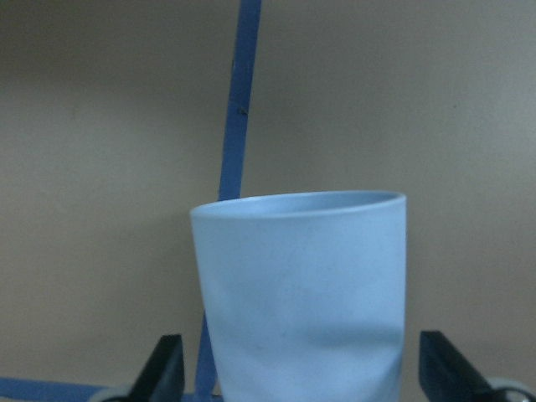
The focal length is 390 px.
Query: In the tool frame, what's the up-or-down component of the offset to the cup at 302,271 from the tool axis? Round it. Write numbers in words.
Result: up: four centimetres
